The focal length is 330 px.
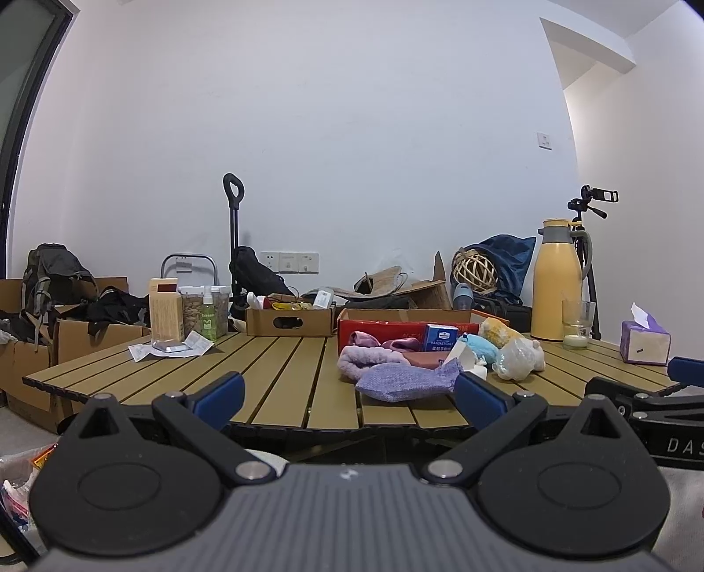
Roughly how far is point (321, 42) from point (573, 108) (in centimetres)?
257.7

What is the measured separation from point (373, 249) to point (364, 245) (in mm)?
40

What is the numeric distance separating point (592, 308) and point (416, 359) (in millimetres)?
453

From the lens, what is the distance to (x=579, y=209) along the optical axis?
1091 mm

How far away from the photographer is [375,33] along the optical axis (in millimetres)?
1304

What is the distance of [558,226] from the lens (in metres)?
0.692

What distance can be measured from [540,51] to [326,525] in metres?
2.271

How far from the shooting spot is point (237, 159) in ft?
4.376

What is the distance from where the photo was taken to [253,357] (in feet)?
1.875

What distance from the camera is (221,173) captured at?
1335 millimetres

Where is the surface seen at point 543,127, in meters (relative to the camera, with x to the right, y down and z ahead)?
(1.015, -0.881, 1.350)

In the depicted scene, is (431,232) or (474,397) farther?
(431,232)

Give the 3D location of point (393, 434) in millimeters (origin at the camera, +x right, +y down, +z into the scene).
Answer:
(43, 139, 305)

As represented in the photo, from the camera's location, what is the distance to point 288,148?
4.391ft

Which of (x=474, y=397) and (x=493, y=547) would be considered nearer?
(x=493, y=547)

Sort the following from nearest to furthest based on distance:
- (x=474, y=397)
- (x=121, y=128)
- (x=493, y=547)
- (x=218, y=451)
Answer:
(x=493, y=547) → (x=218, y=451) → (x=474, y=397) → (x=121, y=128)

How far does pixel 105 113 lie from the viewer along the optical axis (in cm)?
126.8

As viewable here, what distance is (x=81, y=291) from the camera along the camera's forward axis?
1159mm

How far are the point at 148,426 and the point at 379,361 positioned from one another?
383mm

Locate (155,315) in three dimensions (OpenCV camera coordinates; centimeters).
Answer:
(-43.5, 4.6, 64.3)

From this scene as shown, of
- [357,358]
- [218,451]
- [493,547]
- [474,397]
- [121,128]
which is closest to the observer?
[493,547]

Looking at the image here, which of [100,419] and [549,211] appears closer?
[100,419]

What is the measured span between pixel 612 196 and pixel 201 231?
6.045 ft
